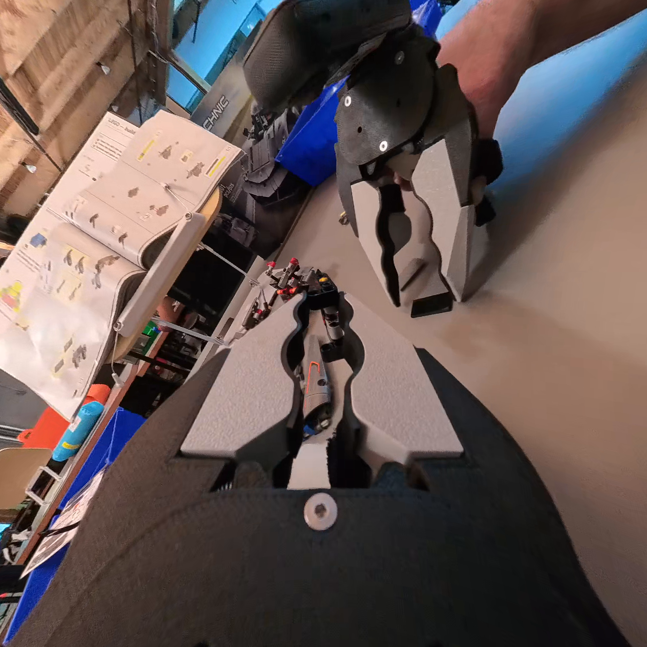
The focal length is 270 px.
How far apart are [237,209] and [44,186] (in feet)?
22.948

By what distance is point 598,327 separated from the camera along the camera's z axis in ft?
0.435

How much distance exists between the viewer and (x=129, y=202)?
1.389 ft

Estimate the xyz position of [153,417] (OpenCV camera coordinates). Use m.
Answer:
(-0.044, 0.024, 0.071)

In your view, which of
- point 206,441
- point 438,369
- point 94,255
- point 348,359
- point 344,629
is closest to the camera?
point 344,629

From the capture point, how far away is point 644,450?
10.5cm

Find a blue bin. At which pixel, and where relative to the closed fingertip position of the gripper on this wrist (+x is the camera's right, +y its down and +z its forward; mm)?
(315, 140), offset (-15, -323, 350)

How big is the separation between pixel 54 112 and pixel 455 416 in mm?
6701

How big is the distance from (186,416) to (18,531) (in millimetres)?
2498

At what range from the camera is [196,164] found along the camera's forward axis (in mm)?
430

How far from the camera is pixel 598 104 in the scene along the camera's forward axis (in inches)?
7.42

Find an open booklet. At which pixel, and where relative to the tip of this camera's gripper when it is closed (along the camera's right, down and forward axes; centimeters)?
[105,227], offset (-32.3, -12.7, 25.1)

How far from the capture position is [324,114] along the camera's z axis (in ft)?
1.472

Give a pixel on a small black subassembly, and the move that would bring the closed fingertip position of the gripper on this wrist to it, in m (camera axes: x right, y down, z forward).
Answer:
(327, 308), offset (0.002, 0.007, -0.010)

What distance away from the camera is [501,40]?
17.2 centimetres

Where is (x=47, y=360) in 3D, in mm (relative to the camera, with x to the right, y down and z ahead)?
(-426, 56, 419)

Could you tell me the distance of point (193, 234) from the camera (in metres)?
0.410

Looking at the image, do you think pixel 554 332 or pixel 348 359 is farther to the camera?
pixel 554 332

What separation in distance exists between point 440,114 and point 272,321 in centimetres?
15.3
